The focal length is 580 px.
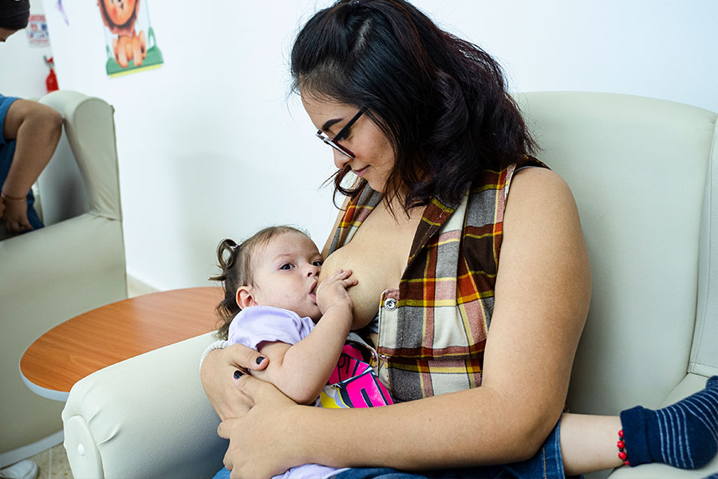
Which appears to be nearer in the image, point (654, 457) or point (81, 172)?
point (654, 457)

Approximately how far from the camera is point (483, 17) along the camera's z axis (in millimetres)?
1506

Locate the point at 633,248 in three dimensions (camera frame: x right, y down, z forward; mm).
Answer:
(493, 17, 1035)

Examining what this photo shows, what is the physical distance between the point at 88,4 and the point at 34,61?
233 cm

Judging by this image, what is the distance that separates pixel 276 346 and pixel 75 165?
1744mm

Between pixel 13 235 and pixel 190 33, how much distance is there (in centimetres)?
114

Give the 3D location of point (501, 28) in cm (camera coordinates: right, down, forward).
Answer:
(36, -54, 147)

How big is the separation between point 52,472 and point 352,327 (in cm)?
159

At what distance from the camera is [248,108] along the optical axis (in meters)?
2.38

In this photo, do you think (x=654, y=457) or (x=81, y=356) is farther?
(x=81, y=356)

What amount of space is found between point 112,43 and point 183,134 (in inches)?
36.5

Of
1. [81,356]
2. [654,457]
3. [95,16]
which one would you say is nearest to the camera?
[654,457]

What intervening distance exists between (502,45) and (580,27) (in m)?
0.21

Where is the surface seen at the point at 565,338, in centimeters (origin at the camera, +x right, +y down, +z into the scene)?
(31, 15, 87)

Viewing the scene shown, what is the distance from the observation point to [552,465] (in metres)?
0.88

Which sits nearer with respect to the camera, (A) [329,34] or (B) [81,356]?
(A) [329,34]

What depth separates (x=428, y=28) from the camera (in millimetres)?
1030

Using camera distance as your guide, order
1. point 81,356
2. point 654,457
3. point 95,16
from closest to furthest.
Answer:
point 654,457
point 81,356
point 95,16

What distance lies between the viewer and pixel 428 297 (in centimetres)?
102

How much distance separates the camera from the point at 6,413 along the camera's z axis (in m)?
2.15

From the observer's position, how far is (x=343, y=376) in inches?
45.1

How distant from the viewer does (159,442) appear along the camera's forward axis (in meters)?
1.10

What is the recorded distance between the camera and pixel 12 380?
2156 millimetres
